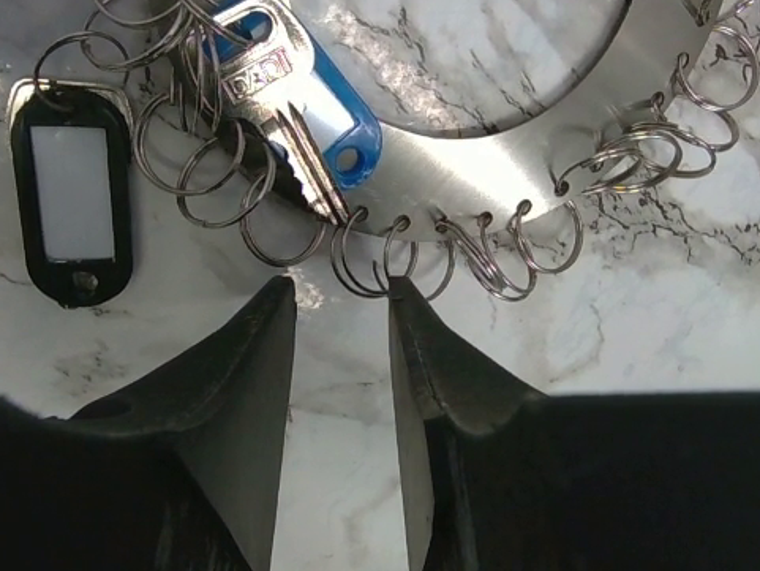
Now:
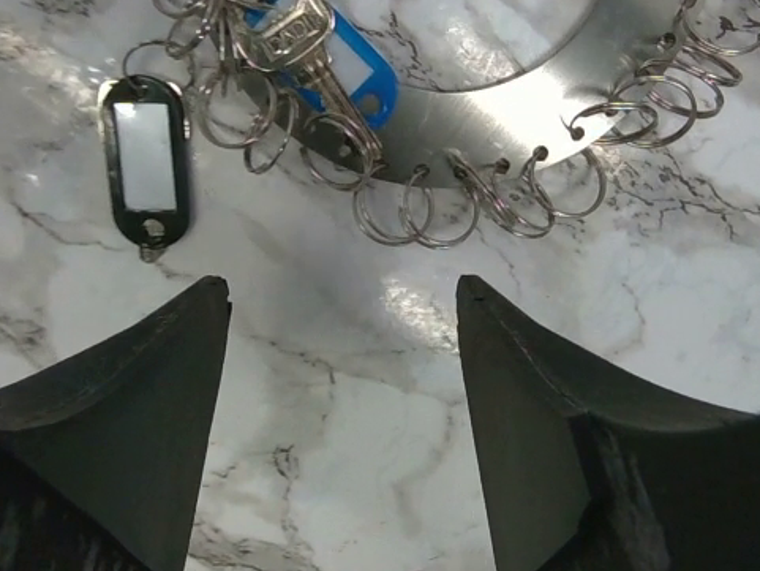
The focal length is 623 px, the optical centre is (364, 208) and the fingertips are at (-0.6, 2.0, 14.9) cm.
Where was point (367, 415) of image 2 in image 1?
[323, 451]
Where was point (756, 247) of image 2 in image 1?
[706, 267]
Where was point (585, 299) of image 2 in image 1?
[555, 321]
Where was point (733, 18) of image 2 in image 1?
[727, 47]
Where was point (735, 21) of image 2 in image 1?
[728, 50]
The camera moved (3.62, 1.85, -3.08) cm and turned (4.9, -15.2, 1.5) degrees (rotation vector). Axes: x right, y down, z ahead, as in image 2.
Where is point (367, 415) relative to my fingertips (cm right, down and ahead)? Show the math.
In image 1: (323, 451)
Lens distortion: small
Corrected for the turn = (323, 451) rotated by (-4.9, 15.2, -1.5) degrees = (499, 519)
Shift in x = 499 − 367 = 132 px
Pixels from centre = 499 − 364 = 135 px
Depth = (focal length × move right − pixels from centre × move ahead) ÷ shift = (623 × 3.62 − 135 × (-3.08)) ÷ 132 = (2255.26 − (-415.8)) ÷ 132 = 2671.06 ÷ 132 = 20.2 cm
Right of the camera = (x − centre x) × depth ÷ focal length = (367 − 364) × 20.2 ÷ 623 = 0.1 cm
Down from the camera = (y − centre y) × depth ÷ focal length = (415 − 208) × 20.2 ÷ 623 = 6.7 cm
Offset = (right, down, depth) − fingertips = (0.1, 6.7, 20.2) − (-0.6, 2.0, 14.9) = (0.7, 4.7, 5.3) cm
Would the fingertips close on that exact spot? no
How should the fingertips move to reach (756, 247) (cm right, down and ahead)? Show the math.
In image 1: (706, 267)
Lens distortion: small
Corrected for the turn = (706, 267) rotated by (-4.9, 15.2, -1.5) degrees = (975, 327)
Shift in x = 975 − 756 = 219 px
Pixels from centre = 975 − 364 = 611 px
Depth = (focal length × move right − pixels from centre × move ahead) ÷ shift = (623 × 3.62 − 611 × (-3.08)) ÷ 219 = (2255.26 − (-1881.88)) ÷ 219 = 4137.14 ÷ 219 = 18.9 cm
Right of the camera = (x − centre x) × depth ÷ focal length = (756 − 364) × 18.9 ÷ 623 = 11.9 cm
Down from the camera = (y − centre y) × depth ÷ focal length = (247 − 208) × 18.9 ÷ 623 = 1.2 cm
Offset = (right, down, depth) − fingertips = (11.9, 1.2, 18.9) − (-0.6, 2.0, 14.9) = (12.5, -0.8, 4.0) cm
Would the fingertips close on that exact spot? no
